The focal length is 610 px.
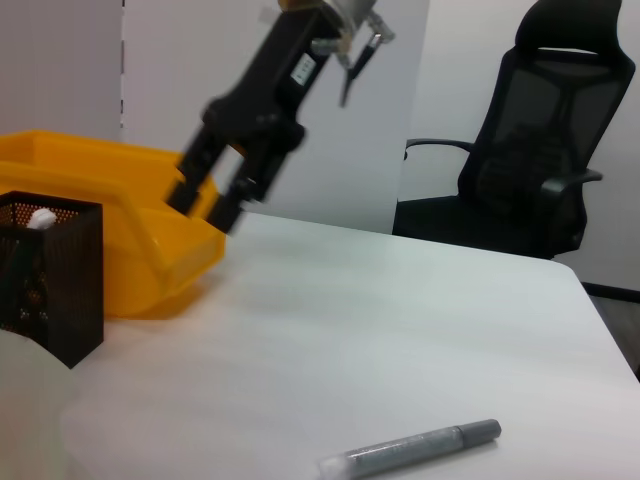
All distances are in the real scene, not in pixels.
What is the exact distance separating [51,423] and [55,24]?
547mm

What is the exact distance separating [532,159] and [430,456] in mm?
1974

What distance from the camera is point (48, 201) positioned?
44.4 centimetres

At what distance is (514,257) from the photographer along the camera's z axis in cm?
77.5

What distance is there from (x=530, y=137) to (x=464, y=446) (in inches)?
78.10

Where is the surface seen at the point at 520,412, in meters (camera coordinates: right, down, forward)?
(0.147, 0.121, 0.436)

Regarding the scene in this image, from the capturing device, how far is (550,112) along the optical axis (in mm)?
2131

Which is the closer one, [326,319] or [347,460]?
[347,460]

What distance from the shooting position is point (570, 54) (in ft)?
6.824

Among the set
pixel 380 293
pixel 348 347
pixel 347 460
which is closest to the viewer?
pixel 347 460

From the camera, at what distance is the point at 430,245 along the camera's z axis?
785mm

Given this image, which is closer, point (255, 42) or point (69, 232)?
point (69, 232)

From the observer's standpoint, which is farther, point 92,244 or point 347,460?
point 92,244

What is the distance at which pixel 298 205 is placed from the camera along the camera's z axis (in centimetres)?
87.6

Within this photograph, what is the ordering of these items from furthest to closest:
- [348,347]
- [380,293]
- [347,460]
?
[380,293], [348,347], [347,460]

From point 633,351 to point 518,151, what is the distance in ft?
2.929

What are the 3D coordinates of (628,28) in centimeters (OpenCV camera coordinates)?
(121.7, -82.7, 236.8)

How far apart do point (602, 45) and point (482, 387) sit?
1.827 metres

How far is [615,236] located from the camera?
2.667 metres

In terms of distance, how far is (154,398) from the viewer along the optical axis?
0.406 meters

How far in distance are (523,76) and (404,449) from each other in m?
2.092

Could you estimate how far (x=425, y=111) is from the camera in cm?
254.5

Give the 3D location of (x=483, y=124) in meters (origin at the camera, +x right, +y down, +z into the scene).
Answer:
(0.644, -0.446, 2.310)
